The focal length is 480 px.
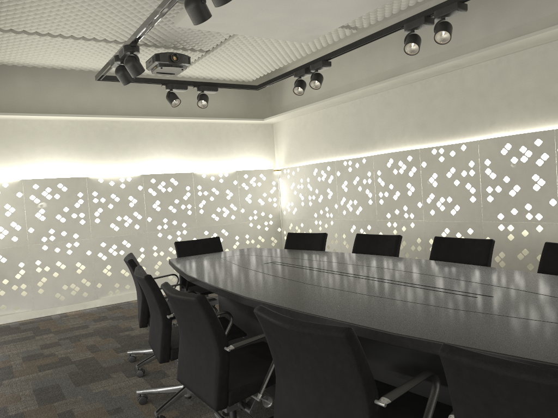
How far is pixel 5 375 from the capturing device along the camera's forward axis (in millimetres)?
3286

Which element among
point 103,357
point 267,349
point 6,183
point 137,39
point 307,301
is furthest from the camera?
point 6,183

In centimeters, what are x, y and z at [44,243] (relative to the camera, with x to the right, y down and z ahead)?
(-236, 35, 487)

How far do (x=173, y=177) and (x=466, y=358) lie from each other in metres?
4.87

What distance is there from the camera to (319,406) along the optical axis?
1.39 meters

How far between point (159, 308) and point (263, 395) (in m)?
0.79

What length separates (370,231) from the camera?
494 cm

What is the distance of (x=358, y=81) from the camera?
502cm

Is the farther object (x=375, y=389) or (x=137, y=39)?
(x=137, y=39)

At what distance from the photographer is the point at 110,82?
5345mm

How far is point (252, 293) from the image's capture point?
2.22 m

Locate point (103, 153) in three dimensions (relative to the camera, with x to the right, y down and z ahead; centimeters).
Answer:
(-192, -61, 530)

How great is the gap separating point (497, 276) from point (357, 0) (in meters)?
1.66

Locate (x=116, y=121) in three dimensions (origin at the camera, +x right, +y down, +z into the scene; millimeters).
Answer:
(-1809, -973, 5375)

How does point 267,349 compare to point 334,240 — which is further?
point 334,240

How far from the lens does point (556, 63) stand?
3.36m

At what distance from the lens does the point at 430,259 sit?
10.1 ft

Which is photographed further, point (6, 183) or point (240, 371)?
point (6, 183)

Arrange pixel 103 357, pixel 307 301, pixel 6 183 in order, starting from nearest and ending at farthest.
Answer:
1. pixel 307 301
2. pixel 103 357
3. pixel 6 183

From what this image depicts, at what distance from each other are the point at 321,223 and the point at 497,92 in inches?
98.5

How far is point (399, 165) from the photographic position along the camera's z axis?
14.9 ft

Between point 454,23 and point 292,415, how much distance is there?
142 inches

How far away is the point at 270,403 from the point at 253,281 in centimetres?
71
